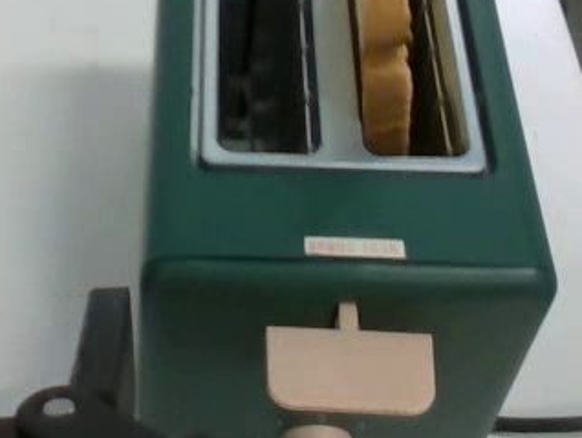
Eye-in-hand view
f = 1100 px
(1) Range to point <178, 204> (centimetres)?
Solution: 34.2
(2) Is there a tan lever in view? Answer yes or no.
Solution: Yes.
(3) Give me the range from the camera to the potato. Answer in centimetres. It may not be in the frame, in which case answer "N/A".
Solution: N/A
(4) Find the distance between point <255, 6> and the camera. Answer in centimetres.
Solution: 47.2
